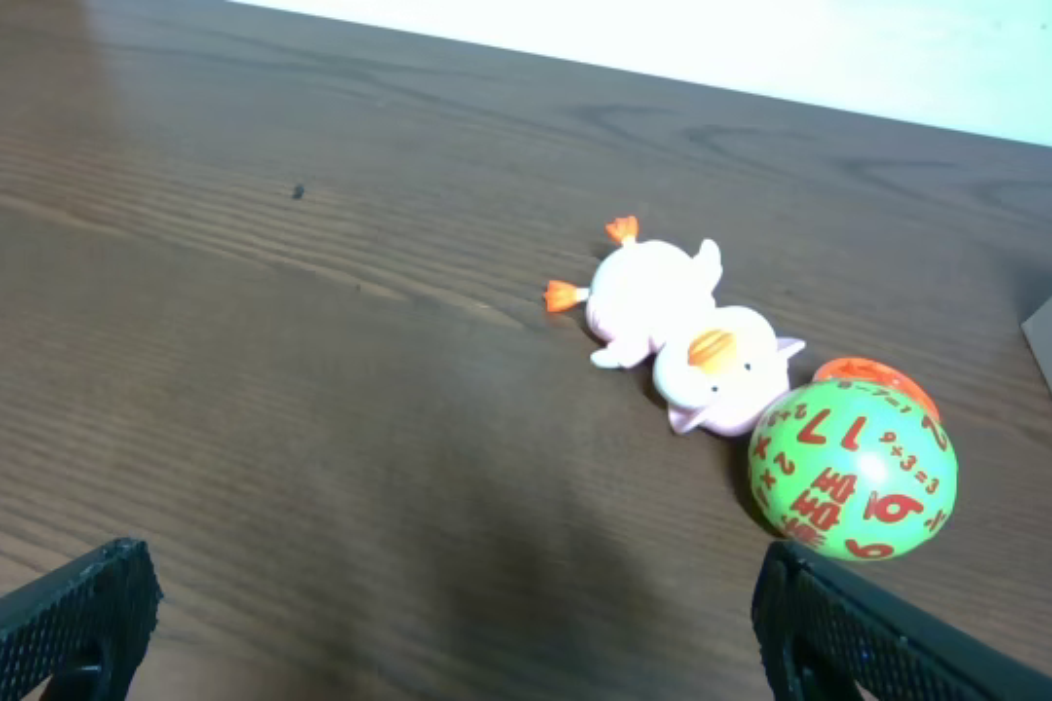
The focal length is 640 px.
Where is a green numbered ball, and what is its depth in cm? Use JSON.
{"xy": [854, 454], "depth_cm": 20.6}
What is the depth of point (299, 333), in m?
0.305
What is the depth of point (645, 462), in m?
0.269
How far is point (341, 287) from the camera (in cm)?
33.1
